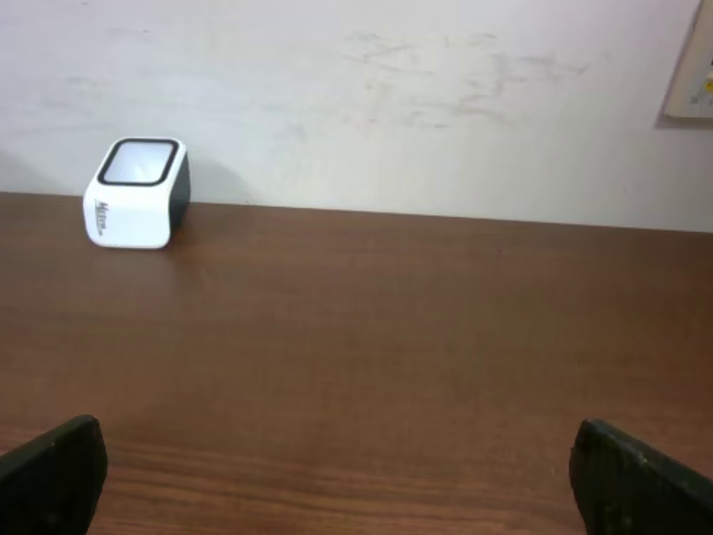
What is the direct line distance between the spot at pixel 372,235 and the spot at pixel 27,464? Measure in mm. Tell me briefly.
Roughly 512 millimeters in a straight line.
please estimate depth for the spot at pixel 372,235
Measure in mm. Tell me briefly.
573 millimeters, roughly.
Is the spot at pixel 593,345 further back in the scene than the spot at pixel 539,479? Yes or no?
Yes.
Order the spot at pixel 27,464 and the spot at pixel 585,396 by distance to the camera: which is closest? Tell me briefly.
That would be the spot at pixel 27,464.
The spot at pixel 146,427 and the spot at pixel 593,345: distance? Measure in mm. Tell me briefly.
They're about 353 millimeters apart.
